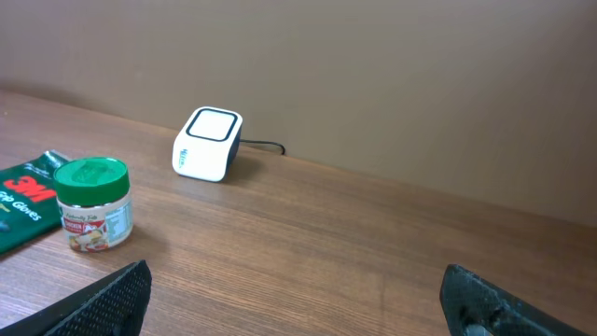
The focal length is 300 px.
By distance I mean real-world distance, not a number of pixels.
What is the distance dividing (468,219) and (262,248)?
37.8 cm

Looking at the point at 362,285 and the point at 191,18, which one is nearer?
the point at 362,285

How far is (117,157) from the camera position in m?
0.514

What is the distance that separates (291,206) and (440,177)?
32.9cm

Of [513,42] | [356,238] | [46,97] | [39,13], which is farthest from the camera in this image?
[46,97]

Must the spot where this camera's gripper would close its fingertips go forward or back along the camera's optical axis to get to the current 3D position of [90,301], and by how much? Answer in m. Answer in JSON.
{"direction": "back", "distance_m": 0.026}

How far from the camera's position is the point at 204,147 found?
478 mm

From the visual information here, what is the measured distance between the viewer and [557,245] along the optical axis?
1.658 feet

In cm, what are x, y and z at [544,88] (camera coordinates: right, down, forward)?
(42.0, -13.3, 50.6)

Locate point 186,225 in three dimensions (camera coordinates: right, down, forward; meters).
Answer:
(-0.141, 0.075, 0.388)

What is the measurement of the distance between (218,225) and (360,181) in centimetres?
30.2

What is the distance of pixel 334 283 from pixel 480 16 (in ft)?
1.550

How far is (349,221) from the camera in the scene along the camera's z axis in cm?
46.1

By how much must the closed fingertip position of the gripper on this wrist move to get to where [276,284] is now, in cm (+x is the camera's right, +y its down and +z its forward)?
(-2.0, 9.2, 23.3)

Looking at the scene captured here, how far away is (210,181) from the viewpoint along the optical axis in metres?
0.496

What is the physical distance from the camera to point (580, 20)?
46.0 centimetres

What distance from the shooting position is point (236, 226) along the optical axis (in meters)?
0.406

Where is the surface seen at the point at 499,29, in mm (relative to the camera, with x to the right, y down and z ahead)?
(329, -222, 484)

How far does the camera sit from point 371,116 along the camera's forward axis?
0.581m

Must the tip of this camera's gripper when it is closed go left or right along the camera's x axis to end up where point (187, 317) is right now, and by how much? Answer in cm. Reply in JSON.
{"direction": "left", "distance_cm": 9.9}

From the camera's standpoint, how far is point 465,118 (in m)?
0.550

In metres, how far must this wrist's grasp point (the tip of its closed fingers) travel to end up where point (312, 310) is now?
0.239

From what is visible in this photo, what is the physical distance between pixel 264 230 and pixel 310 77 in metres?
0.311

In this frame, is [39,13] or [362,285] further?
[39,13]

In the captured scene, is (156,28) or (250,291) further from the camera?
(156,28)

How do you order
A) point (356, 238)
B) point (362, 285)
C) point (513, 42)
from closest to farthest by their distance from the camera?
point (362, 285)
point (356, 238)
point (513, 42)

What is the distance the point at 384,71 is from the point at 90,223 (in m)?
0.495
